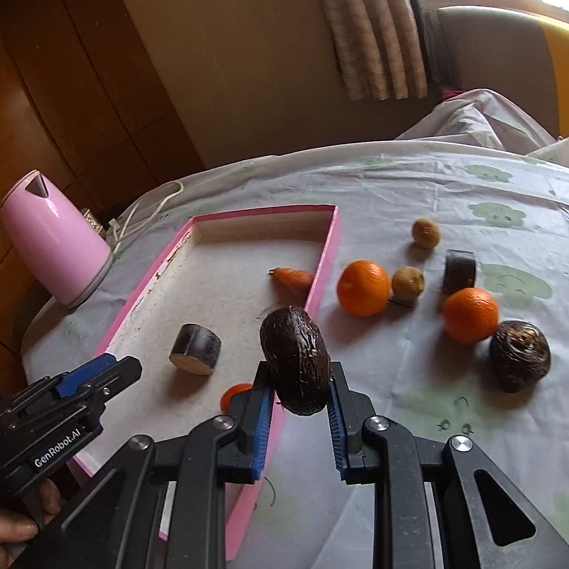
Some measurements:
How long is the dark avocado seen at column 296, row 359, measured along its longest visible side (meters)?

0.043 m

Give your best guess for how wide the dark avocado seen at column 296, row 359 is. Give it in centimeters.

2.2 cm

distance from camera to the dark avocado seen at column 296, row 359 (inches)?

3.8 in

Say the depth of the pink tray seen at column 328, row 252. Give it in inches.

8.8 in

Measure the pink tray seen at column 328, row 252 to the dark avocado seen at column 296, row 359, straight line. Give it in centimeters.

14.3 cm

